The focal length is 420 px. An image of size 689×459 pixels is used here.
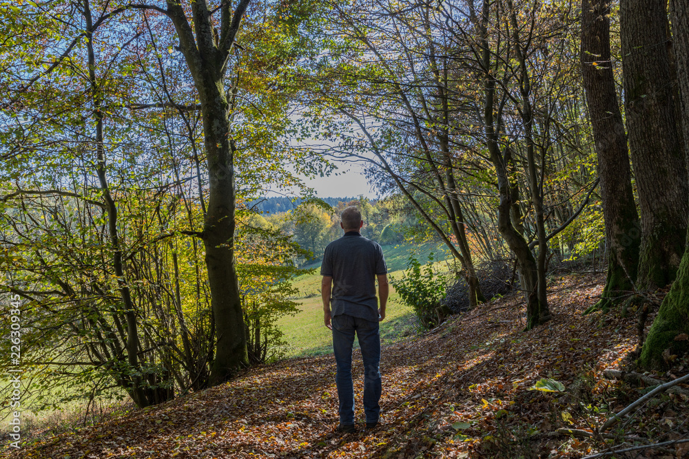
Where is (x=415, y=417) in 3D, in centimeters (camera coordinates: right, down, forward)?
(63, 167, 371)

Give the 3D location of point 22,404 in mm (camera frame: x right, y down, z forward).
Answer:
(-4716, 2562, 6133)

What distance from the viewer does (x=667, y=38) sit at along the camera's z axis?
181 inches

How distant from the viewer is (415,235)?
49.4ft

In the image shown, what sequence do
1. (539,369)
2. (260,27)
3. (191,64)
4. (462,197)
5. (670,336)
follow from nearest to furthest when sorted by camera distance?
(670,336), (539,369), (191,64), (260,27), (462,197)

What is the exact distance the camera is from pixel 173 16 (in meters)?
7.37

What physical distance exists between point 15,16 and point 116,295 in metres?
3.94

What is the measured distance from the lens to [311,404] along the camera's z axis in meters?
5.04

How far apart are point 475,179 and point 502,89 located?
500 cm

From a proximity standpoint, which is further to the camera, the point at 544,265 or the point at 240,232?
the point at 240,232

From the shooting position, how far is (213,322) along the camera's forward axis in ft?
25.0

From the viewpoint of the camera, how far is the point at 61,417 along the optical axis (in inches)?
423

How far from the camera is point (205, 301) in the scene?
845cm

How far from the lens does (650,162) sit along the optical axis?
423 centimetres

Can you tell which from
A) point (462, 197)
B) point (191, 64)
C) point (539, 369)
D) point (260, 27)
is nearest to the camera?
point (539, 369)

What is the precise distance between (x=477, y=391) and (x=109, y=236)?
6184 millimetres

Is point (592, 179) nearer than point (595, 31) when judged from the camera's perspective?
No

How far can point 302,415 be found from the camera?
4570 mm

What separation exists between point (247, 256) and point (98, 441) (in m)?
4.82

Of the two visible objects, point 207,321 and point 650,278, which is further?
point 207,321

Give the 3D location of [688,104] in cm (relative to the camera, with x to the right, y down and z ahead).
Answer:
(231, -84, 281)

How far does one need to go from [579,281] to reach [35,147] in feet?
32.8

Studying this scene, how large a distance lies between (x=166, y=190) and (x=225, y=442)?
451 cm
